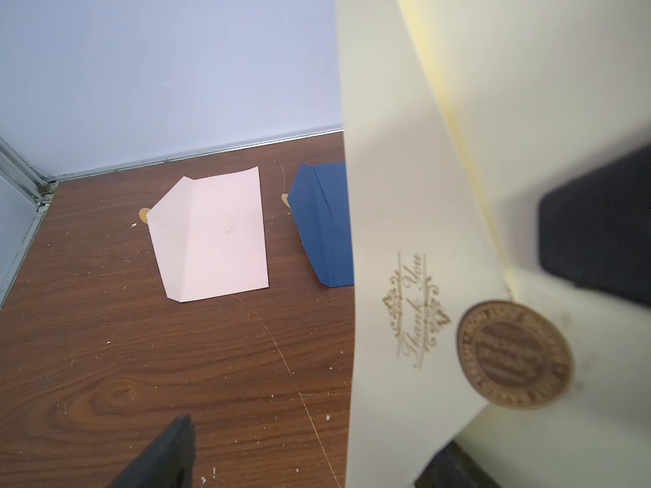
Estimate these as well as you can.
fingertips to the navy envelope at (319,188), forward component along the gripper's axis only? I'd say 35.5 cm.
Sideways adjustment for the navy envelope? Roughly 3.0 cm to the right.
